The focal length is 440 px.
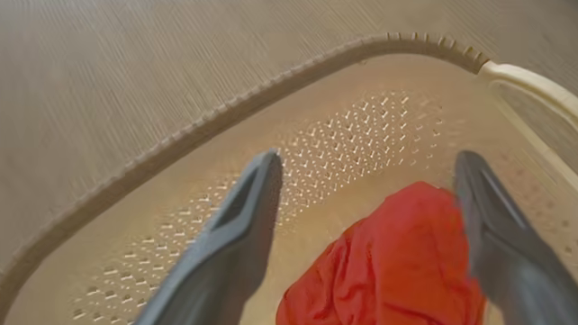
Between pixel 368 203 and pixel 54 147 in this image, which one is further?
pixel 54 147

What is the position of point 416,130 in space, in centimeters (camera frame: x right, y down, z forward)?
(8.5, -2.1, 28.9)

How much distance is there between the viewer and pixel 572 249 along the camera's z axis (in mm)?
223

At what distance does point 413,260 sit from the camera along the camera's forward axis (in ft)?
0.911

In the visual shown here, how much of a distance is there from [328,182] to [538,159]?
151 mm

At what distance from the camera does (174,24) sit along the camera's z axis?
45.7 cm

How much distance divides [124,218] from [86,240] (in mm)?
19

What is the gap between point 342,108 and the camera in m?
0.263

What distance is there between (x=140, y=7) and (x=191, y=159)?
0.298 meters

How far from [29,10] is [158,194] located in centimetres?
37.1

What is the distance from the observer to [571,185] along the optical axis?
20.3cm

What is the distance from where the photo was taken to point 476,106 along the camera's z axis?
0.772ft

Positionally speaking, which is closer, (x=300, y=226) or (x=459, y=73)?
(x=459, y=73)

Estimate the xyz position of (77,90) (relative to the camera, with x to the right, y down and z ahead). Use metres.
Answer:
(-0.194, -0.069, 0.451)

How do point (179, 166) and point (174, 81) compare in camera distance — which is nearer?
point (179, 166)

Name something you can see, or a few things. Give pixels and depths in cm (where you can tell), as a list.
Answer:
- clothing (384, 305): 27.8 cm
- basket (186, 134)

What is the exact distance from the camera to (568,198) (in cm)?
21.0

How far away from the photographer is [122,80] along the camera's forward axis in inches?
17.49
